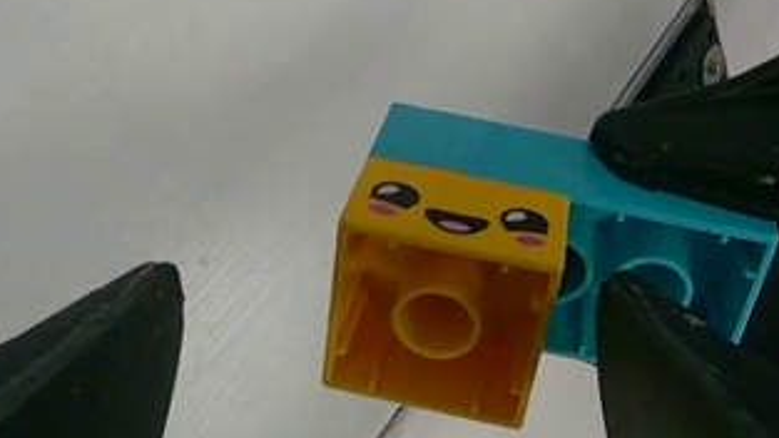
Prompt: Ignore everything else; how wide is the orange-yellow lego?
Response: Around 1.2 inches, I'd say.

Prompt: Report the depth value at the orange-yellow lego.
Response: The depth is 5.3 inches.

